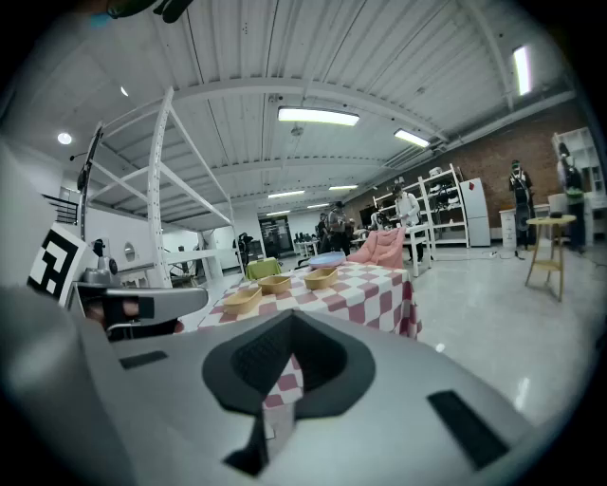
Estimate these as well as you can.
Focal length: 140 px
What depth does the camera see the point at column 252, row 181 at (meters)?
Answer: I'd say 3.870 meters.
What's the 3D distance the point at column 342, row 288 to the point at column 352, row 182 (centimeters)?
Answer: Roughly 562.5 centimeters.
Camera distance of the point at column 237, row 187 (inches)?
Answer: The point at column 237, row 187 sits about 156.9 inches away.
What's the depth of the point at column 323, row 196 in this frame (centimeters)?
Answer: Close to 551.0 centimeters.
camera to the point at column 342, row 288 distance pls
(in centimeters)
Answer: It's roughly 51.2 centimeters from the lens.
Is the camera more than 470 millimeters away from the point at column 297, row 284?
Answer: Yes
